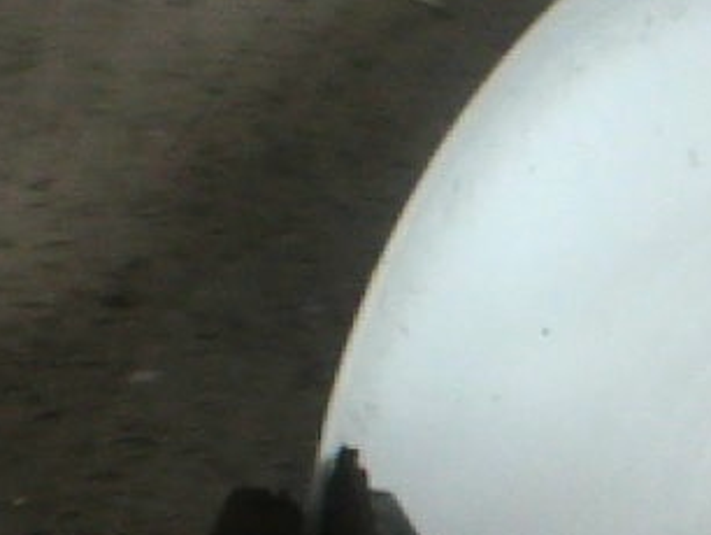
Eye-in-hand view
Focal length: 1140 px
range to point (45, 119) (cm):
21.7
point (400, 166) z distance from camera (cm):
24.0
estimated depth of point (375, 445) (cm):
15.4
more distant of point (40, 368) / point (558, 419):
point (40, 368)
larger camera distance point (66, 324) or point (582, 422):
point (66, 324)
